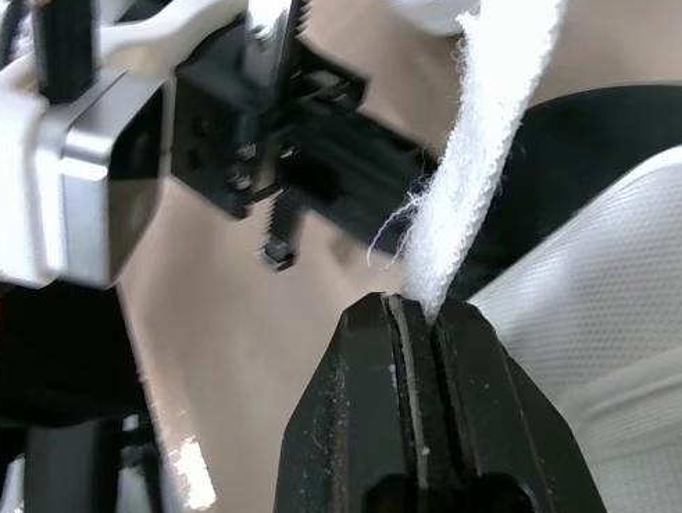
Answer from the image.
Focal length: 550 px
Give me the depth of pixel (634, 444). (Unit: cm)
~10.6 cm.
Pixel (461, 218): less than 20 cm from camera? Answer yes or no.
Yes.
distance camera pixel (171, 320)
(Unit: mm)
~302 mm.
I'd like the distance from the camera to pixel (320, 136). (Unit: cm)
~15.3 cm.
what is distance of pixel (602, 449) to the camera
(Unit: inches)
~4.3 in.
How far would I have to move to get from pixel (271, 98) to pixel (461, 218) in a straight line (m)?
~0.078 m.
